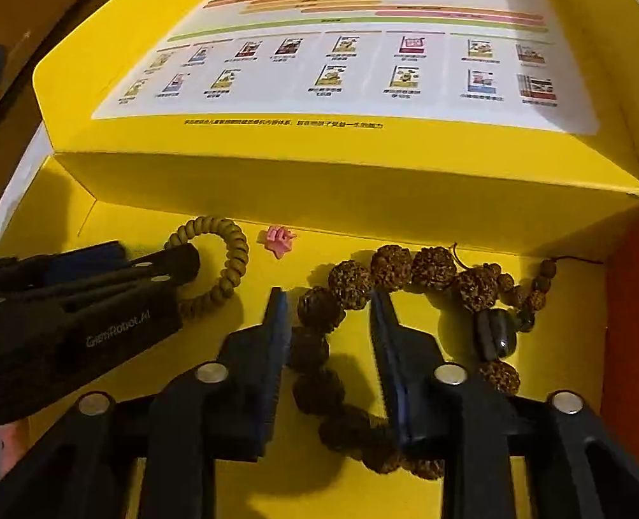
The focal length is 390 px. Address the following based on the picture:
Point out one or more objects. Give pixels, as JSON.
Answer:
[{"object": "rough brown bracelet", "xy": [330, 397]}]

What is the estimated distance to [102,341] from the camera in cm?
9.8

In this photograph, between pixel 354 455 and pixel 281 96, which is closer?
pixel 354 455

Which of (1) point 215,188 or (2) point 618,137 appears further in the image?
(1) point 215,188

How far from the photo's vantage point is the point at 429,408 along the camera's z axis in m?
0.072

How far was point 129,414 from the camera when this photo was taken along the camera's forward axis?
0.229 feet

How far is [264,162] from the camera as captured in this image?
6.20 inches

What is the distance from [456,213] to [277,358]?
0.097 m

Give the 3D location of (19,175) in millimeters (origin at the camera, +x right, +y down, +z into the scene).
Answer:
(-300, -71, 304)

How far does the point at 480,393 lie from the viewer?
0.231 feet

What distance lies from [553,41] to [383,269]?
0.508 ft

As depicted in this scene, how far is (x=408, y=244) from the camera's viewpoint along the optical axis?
177 mm

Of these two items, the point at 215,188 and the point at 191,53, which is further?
the point at 191,53

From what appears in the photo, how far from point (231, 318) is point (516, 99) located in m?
0.163

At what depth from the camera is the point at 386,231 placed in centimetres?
17.4

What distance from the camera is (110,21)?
21.4 centimetres

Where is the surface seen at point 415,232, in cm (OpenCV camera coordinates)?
(4.2, -1.1, 16.9)

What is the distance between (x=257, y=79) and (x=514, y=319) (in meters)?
0.167
